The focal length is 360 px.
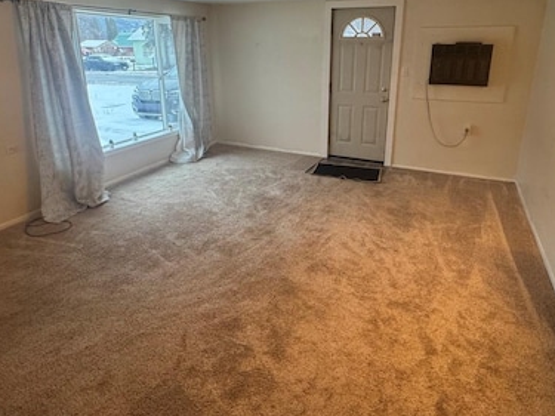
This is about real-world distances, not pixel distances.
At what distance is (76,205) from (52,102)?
0.95m

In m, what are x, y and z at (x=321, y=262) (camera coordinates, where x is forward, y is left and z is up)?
(2.62, -0.32, -0.36)

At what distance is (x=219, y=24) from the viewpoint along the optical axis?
193 inches

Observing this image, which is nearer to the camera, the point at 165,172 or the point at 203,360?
the point at 203,360

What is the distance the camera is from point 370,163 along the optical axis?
466 cm

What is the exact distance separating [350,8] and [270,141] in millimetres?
2128

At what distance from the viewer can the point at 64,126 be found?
3.23 meters

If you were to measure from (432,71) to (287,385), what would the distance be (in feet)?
11.8

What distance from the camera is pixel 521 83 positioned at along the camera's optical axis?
3.58 metres

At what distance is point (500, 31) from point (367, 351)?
3.55m

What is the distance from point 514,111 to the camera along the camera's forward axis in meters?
3.72

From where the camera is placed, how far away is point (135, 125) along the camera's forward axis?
4463mm

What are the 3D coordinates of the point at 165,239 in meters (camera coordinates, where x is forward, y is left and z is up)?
(2.97, 0.89, -0.22)

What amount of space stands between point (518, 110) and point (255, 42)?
3371mm

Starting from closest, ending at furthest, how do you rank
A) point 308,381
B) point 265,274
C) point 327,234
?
1. point 308,381
2. point 265,274
3. point 327,234

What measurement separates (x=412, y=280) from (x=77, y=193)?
3.00 meters

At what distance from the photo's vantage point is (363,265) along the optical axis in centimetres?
258

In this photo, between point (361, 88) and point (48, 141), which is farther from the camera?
point (361, 88)

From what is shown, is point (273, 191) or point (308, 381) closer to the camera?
point (308, 381)

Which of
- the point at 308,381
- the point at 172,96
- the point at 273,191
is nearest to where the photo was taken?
the point at 308,381

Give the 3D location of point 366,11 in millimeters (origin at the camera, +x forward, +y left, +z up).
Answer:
(4025, -1082, 2404)

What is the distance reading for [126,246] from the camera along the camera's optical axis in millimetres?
2873

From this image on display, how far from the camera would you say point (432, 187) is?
3.88 meters
